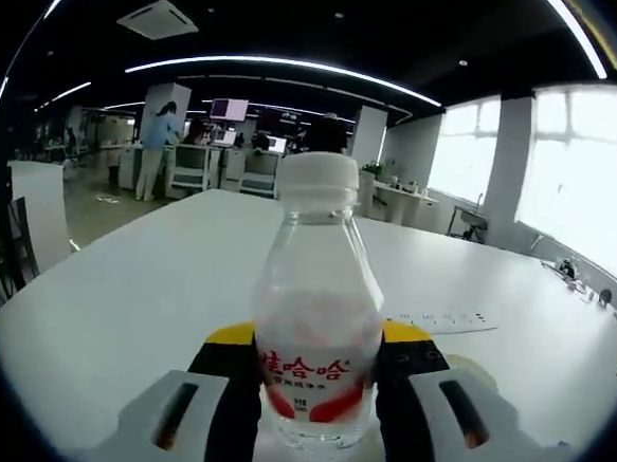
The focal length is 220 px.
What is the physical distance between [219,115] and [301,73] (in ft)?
7.90

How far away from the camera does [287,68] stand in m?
3.86

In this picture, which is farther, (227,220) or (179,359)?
(227,220)

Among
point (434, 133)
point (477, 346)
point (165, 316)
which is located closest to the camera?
point (165, 316)

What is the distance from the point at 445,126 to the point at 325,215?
4.66 meters

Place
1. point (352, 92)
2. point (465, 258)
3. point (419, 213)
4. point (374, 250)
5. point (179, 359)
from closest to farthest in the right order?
1. point (179, 359)
2. point (374, 250)
3. point (465, 258)
4. point (419, 213)
5. point (352, 92)

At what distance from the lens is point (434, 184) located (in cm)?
361.2

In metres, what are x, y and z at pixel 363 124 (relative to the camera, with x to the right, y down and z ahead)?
(1.368, -2.695, 5.053)

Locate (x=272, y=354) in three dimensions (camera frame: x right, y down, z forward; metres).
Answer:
(-0.013, 0.044, 0.069)

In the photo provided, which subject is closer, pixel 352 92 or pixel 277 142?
pixel 277 142

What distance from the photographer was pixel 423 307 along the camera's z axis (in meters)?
0.31

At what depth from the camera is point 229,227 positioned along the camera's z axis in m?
0.48

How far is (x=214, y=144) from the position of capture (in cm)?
299.2

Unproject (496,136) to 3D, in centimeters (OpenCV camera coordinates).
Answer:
(254.9, -127.1, 201.2)

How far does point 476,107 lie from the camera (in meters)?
2.44

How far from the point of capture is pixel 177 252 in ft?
1.09

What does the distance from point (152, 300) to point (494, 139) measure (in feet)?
11.91

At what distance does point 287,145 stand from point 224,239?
3072mm

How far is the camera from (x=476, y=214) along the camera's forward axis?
2153 mm

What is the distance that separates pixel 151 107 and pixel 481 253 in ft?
19.25

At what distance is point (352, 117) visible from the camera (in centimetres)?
521.2

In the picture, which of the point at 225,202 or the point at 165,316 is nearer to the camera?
the point at 165,316

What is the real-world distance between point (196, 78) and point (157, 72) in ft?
3.79
